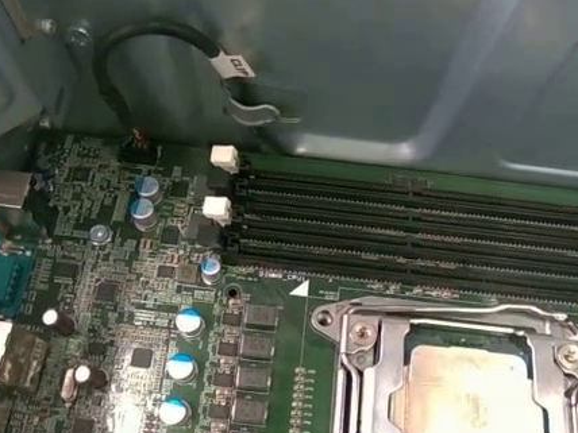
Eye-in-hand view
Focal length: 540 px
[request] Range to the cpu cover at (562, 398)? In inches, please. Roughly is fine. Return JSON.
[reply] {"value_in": 7}
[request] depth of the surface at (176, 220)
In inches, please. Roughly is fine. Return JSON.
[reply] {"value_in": 8}
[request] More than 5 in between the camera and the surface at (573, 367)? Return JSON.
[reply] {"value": true}
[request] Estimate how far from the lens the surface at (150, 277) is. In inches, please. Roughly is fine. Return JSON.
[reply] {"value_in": 7}
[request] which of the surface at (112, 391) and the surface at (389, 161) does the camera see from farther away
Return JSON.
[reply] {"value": "surface at (389, 161)"}
